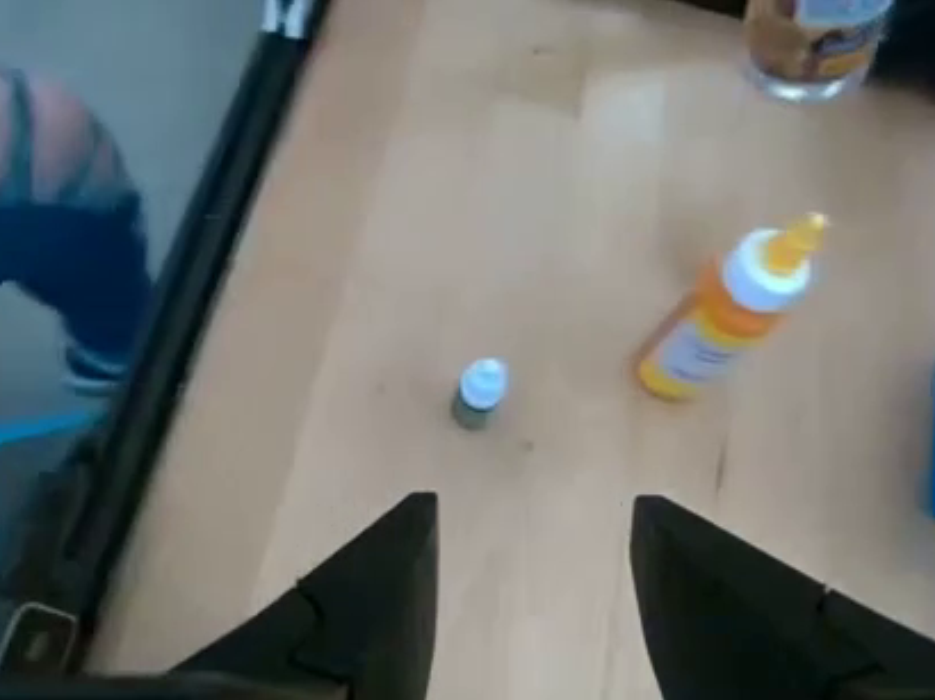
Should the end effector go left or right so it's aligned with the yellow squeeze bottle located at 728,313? Right.
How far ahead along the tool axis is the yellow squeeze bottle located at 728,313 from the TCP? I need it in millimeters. 173 millimeters.
